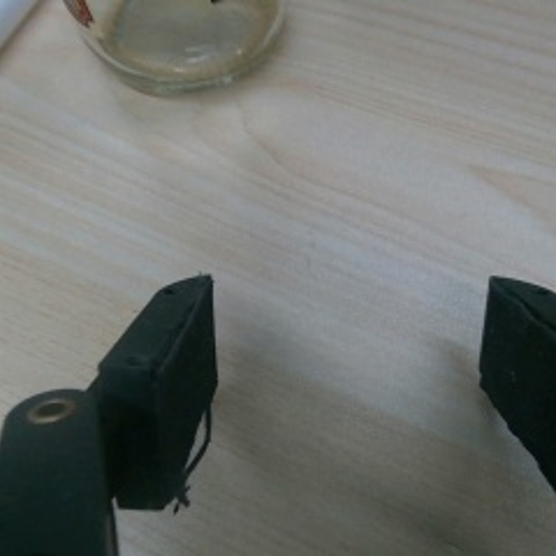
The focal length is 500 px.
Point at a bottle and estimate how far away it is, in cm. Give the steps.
Position in the image: (177, 45)
Endpoints: (91, 47), (269, 47)
Apparent span = 269 - 91 = 178 px
Physical span ≈ 5.0 cm
Depth = focal length · physical span / apparent span = 500 · 5.0 / 178 = 14.0 cm
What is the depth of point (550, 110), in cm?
14.2
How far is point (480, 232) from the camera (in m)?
0.126
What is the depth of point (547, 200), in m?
0.129
